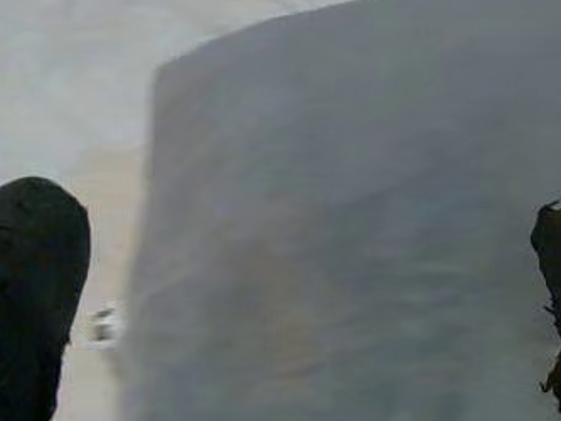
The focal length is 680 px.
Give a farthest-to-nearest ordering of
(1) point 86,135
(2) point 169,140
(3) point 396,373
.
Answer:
(1) point 86,135 → (2) point 169,140 → (3) point 396,373

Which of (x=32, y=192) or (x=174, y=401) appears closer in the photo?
(x=32, y=192)

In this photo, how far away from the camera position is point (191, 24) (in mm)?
573

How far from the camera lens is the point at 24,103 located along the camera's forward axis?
48.9cm

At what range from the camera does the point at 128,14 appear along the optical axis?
1.948 ft

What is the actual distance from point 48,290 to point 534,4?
8.20 inches

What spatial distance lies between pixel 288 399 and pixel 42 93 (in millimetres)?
388

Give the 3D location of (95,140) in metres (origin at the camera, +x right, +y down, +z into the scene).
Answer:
(-0.122, -0.046, 0.447)

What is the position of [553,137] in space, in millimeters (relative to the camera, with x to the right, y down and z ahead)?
(75, -20, 190)

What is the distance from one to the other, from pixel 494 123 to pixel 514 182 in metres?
0.02

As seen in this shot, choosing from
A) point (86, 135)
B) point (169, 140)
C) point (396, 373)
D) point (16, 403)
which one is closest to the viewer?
point (16, 403)

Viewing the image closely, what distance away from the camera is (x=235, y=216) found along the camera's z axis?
20.1cm

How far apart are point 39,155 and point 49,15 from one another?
0.22 m

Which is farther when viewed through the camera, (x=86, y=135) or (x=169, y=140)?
(x=86, y=135)

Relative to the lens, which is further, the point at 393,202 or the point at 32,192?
the point at 393,202

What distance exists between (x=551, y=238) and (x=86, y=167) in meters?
0.36

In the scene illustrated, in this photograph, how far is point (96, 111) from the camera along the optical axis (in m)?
0.47

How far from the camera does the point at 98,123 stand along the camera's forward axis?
1.518ft

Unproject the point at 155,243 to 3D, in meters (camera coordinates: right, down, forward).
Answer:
(-0.042, 0.011, 0.229)

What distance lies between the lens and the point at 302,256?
18.7 cm

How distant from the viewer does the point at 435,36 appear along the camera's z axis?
0.757ft

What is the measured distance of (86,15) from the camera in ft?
1.96

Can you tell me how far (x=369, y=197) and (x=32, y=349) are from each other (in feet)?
0.41
